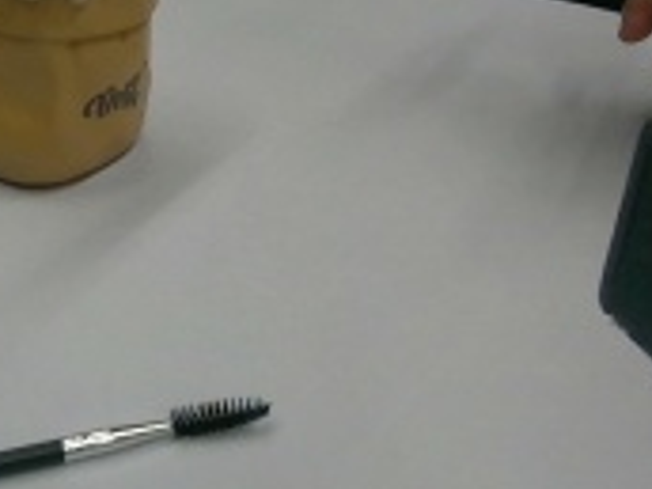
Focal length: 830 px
Question: If you measured straight from the spot at (x=263, y=85) to the spot at (x=157, y=183) with a ruler, what would you get?
A: 0.051 m
B: 0.112 m
C: 0.244 m
Answer: B

Question: So how far away from us is the spot at (x=157, y=183) in this picture?
A: 0.483 m
B: 0.320 m
C: 0.729 m
D: 0.212 m
Answer: B

Question: From where this photo was taken, how far away is the spot at (x=85, y=13)?
A: 0.922 m
B: 0.498 m
C: 0.146 m
D: 0.270 m
Answer: D

Question: Let me check the distance from the spot at (x=498, y=58) to the spot at (x=479, y=134).
A: 0.066 m
B: 0.104 m
Answer: B

Question: Tell me how far into the scene the spot at (x=479, y=134) sits, measured from the camera.
A: 1.780 m
B: 0.846 m
C: 0.402 m
Answer: C

Question: Could you estimate how far the spot at (x=47, y=255) is from the camera?
A: 0.270 m
B: 0.412 m
Answer: A

Question: How far into the scene is the spot at (x=437, y=411), counting from the camera?
A: 0.157 m
B: 0.250 m
Answer: B

